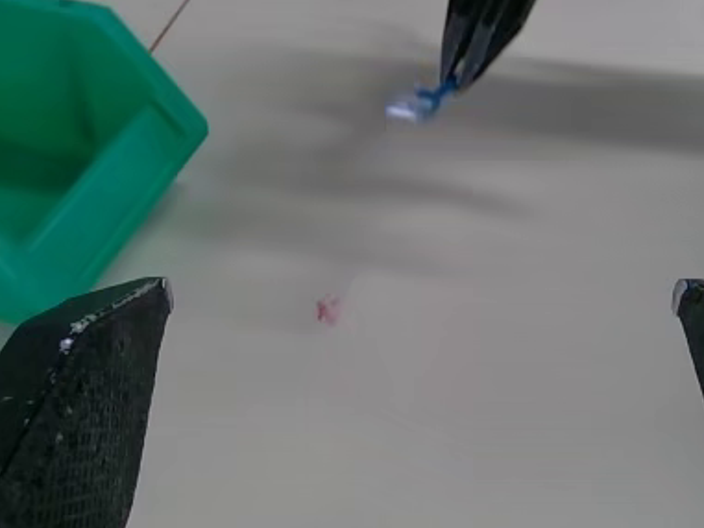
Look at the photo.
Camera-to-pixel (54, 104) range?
Roughly 0.306 m
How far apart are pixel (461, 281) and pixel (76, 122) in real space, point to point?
Roughly 0.173 m
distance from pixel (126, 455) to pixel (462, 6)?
Roughly 0.285 m
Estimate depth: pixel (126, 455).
Roughly 0.084 m
